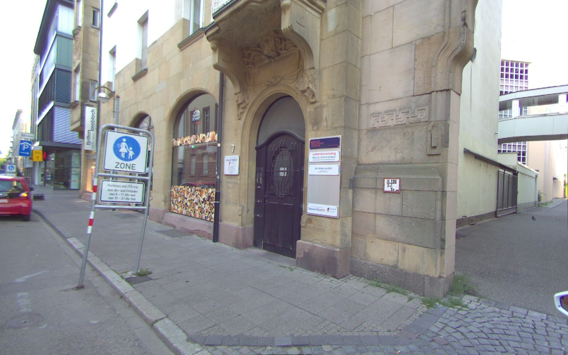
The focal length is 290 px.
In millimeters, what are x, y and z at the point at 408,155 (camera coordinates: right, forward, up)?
(1684, 4001, 318)

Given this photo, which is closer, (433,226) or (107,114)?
(433,226)

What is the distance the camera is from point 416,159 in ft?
12.8

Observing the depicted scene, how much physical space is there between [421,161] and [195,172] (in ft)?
99.4

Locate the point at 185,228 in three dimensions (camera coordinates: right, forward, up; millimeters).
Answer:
(-2660, 7695, -1241)

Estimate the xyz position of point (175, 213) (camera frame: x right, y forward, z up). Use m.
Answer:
(-3.24, 8.56, -0.94)

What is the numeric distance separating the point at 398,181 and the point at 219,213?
4.08 metres

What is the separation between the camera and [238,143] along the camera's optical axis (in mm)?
6170

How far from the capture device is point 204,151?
8330 millimetres

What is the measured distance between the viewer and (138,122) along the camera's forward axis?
40.3 ft

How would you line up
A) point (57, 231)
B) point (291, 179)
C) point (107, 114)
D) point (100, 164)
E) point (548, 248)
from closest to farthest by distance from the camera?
point (100, 164)
point (291, 179)
point (548, 248)
point (57, 231)
point (107, 114)

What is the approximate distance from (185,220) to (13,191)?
682 cm

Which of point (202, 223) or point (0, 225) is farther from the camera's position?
point (0, 225)

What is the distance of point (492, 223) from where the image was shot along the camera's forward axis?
9.79 m

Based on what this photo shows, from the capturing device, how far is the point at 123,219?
922cm

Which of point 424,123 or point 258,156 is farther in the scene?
point 258,156

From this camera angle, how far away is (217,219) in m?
6.64

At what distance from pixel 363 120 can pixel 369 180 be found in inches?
36.4

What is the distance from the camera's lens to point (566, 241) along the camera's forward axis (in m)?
7.05

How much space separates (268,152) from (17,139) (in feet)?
59.9

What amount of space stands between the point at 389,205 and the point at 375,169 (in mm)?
542

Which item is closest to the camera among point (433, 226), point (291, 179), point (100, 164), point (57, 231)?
point (433, 226)

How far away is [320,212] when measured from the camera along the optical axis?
14.9 ft
